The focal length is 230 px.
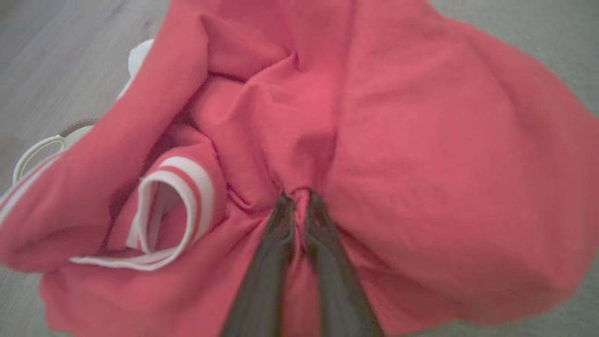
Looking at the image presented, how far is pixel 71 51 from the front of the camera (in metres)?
0.698

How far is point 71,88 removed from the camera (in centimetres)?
64.7

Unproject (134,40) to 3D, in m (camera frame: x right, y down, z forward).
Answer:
(-0.513, -0.432, 0.685)

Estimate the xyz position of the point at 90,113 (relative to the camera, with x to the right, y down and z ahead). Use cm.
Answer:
(-58.5, -18.2, 61.6)

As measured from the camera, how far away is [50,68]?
0.679m

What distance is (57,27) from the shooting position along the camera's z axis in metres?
0.746

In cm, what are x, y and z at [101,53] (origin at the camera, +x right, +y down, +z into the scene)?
(-62.0, -39.3, 68.5)

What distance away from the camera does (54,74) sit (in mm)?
670

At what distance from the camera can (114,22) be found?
2.398ft

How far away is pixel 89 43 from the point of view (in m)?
0.705

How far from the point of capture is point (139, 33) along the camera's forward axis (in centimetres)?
70.5

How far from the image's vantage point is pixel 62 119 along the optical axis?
613 mm
